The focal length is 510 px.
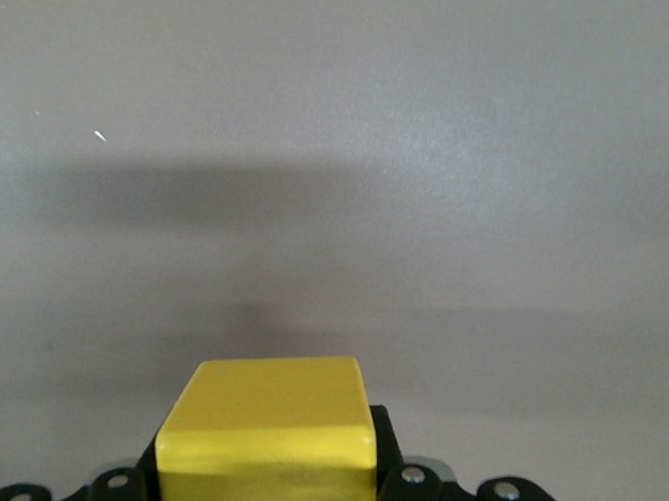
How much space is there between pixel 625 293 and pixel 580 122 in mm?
85

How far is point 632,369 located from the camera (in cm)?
25.5

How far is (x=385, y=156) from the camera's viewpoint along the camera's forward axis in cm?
23.9

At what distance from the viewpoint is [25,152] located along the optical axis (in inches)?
9.32

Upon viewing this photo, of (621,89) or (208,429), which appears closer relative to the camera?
(208,429)

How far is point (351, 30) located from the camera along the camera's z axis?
23.1 cm

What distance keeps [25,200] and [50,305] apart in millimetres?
53

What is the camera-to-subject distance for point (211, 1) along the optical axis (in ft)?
0.750

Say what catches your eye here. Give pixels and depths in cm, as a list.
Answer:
- yellow block (266, 459): 11.8 cm

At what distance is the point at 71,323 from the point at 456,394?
0.645 feet

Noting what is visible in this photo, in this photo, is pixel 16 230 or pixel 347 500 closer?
pixel 347 500

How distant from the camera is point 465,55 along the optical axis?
0.766 feet

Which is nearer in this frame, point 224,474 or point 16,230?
point 224,474

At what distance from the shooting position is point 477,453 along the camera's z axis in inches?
10.26

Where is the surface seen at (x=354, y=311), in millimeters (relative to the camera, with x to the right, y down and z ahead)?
(9, 30, 250)

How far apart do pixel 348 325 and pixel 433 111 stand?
4.31 inches

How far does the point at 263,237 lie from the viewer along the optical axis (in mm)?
244

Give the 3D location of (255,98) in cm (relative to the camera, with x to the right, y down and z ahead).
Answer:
(-3.7, -7.1, 23.5)
